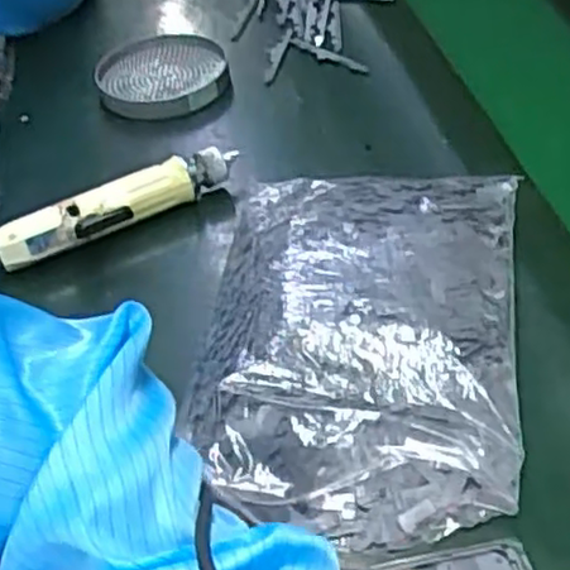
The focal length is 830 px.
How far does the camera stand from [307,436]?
0.422 meters

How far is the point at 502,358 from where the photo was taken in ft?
1.530

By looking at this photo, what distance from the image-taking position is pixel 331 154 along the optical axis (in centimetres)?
63.1

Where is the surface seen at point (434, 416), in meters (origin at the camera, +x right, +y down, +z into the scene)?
(0.078, 0.069, 0.436)

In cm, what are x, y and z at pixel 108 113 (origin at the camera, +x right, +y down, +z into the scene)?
(-15.0, -14.6, 71.0)

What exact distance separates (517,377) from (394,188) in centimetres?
17.1

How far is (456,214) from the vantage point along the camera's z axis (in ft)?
1.773

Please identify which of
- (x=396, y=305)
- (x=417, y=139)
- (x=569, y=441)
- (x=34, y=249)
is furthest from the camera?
(x=417, y=139)

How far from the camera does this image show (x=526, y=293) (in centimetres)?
51.1

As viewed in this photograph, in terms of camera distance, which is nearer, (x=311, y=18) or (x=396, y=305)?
(x=396, y=305)

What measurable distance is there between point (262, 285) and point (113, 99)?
28.9 centimetres

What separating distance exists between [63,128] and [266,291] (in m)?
0.306

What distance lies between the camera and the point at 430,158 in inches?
24.12

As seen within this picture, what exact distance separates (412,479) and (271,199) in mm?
251

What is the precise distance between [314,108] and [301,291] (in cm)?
26.7

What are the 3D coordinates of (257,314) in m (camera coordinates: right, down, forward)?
(-0.016, 0.017, 0.492)

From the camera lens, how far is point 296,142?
668mm

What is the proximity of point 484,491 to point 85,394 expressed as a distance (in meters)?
0.208

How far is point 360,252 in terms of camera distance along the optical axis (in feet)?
1.684

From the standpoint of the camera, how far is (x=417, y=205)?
550 mm

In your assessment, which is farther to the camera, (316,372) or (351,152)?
(351,152)

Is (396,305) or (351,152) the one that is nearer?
(396,305)

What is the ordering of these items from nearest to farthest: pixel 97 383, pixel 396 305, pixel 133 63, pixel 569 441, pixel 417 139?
pixel 97 383 → pixel 569 441 → pixel 396 305 → pixel 417 139 → pixel 133 63
